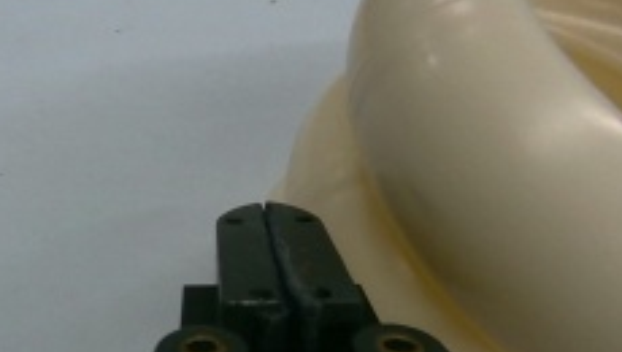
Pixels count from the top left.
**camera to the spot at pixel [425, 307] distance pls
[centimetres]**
9.9 centimetres.

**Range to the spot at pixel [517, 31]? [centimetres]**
8.4 centimetres.

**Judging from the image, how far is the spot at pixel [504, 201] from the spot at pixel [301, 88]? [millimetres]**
146 millimetres.

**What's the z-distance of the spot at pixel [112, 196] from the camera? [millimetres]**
162 millimetres.

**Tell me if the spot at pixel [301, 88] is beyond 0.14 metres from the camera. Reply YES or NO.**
YES.

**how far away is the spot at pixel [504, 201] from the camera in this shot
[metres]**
0.078 metres.

